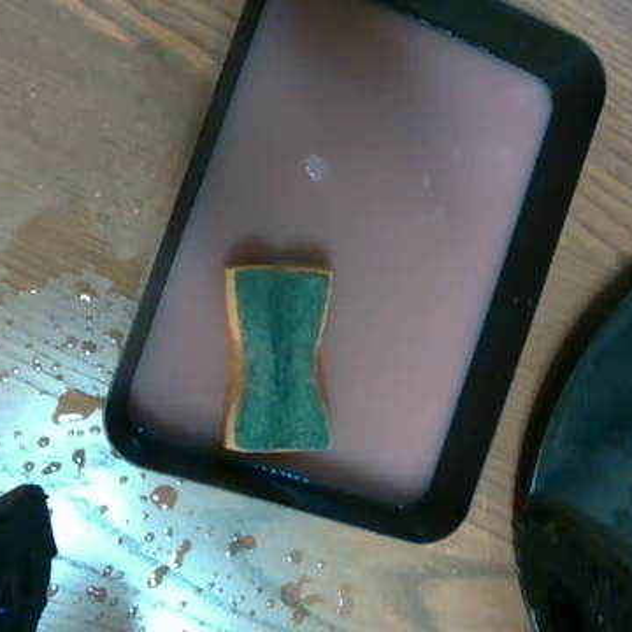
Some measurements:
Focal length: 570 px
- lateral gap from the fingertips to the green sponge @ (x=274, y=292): 0.2 inches left
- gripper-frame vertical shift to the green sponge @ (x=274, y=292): 1.6 inches down
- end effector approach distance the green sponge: 7.3 inches
